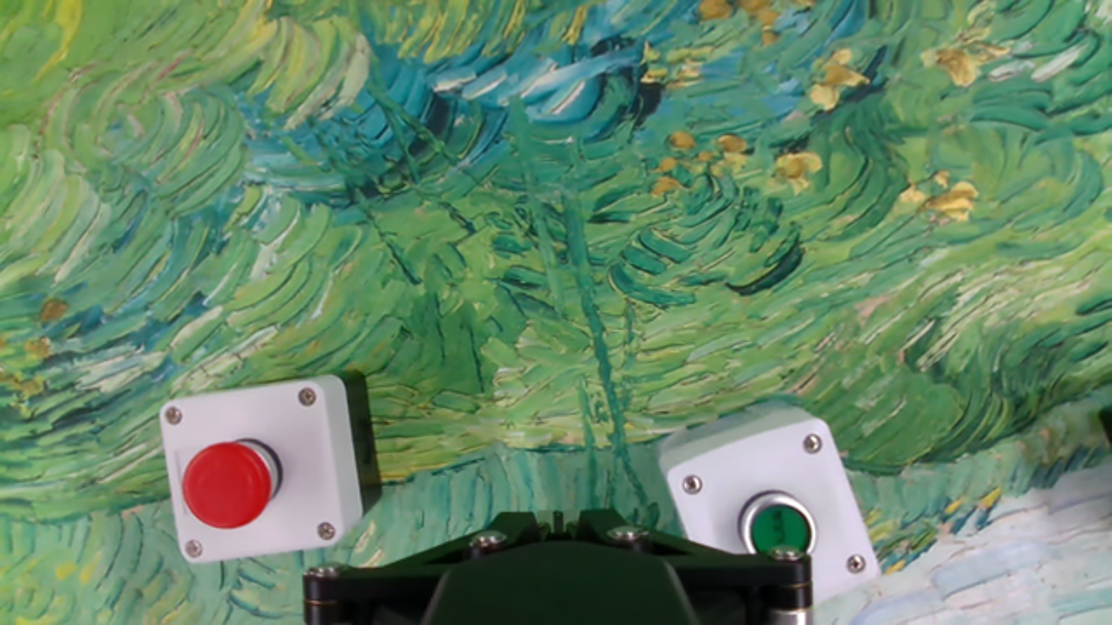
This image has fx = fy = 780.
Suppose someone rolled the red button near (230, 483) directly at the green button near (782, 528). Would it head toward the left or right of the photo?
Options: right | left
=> right
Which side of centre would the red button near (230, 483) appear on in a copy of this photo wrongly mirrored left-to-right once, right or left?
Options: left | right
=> right
